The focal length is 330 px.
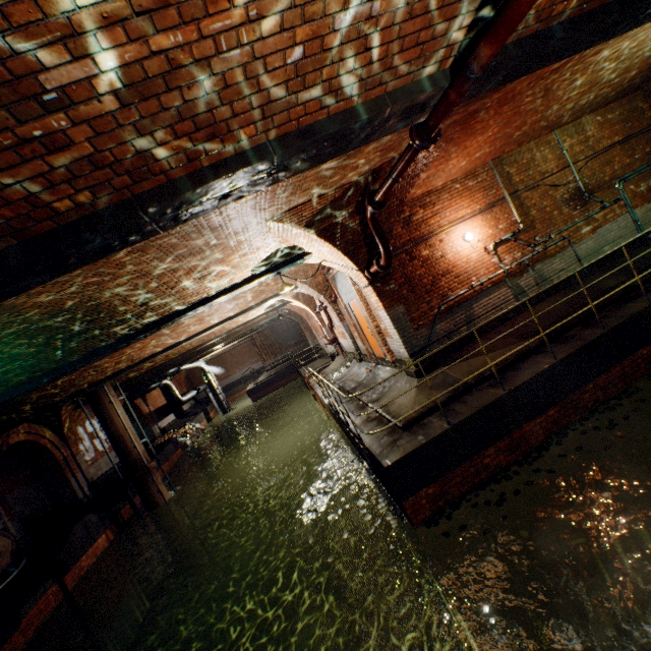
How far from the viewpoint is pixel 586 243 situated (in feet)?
30.0

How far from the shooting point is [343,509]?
14.0 m

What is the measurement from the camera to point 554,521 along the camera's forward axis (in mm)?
6129

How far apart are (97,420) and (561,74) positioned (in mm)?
24478

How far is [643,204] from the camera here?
950 centimetres

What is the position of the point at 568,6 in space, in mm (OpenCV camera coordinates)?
(2483, -3264, 3332)

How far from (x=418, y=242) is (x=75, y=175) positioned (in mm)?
7424

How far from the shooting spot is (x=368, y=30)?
2482mm

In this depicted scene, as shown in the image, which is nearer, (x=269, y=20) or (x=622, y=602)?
(x=269, y=20)

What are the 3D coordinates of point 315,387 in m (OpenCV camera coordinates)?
(-0.46, 2.90, 15.33)

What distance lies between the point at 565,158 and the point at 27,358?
13.8 m

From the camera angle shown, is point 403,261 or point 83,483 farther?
point 83,483

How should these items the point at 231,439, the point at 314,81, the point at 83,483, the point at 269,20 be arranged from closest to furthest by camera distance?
the point at 269,20 < the point at 314,81 < the point at 83,483 < the point at 231,439

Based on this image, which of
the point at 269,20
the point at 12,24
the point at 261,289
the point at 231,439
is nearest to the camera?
the point at 12,24

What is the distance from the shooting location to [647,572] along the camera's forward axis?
6.16 metres

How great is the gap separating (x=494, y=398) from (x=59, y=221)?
21.8 feet

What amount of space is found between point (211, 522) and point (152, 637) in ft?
23.6

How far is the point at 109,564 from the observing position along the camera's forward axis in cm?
1202

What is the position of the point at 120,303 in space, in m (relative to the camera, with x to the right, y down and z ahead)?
(-3.80, -0.41, 6.03)

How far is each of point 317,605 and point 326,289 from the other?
1065 centimetres

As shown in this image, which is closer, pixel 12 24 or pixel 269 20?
pixel 12 24

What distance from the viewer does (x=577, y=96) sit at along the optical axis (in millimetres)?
7844

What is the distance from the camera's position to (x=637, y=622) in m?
5.78
